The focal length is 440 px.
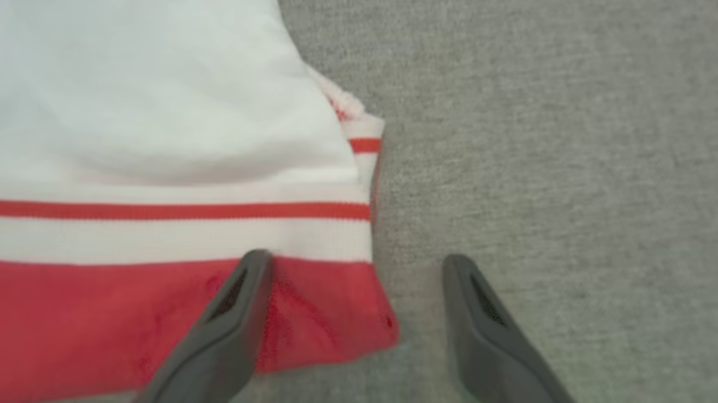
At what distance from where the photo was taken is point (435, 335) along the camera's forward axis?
0.302 feet

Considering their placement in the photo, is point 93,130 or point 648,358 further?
point 93,130

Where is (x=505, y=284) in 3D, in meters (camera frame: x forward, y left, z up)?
(0.095, -0.032, -0.018)

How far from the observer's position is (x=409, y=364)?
9.0 centimetres

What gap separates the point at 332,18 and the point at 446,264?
0.252 ft

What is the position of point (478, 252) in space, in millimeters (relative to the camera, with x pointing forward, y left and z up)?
(98, -27, -12)

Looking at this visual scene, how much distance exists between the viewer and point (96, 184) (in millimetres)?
108

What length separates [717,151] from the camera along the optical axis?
0.103 meters

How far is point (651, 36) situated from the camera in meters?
0.116

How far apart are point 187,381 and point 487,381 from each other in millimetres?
52

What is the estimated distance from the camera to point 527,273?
0.095 metres

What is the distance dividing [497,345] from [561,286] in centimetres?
2.8

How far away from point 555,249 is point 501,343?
3.2 centimetres

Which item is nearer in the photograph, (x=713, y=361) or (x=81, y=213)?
(x=713, y=361)

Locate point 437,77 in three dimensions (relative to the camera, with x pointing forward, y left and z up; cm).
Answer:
(11.6, -2.0, 3.2)

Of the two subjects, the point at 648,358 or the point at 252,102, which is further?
the point at 252,102

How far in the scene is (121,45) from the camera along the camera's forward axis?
0.121 m

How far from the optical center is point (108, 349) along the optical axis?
0.096m

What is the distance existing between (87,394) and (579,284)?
0.113 m

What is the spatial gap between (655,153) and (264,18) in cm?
10.6

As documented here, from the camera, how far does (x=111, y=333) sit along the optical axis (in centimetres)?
9.7
